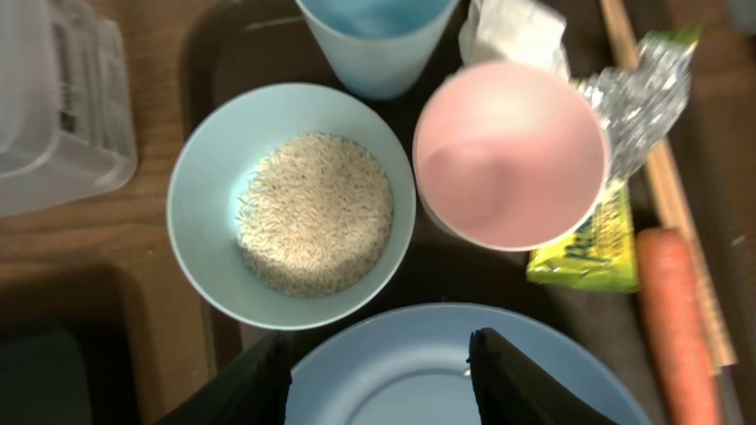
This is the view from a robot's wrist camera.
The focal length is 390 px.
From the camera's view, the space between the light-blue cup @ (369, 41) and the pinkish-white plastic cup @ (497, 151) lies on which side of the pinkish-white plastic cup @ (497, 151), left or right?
Left.
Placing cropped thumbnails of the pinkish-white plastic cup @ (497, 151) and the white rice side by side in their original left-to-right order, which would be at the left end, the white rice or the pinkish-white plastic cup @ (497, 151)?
The white rice.
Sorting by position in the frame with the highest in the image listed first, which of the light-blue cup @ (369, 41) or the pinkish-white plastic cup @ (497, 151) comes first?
The light-blue cup.
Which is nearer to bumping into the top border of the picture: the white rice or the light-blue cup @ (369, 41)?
The light-blue cup.
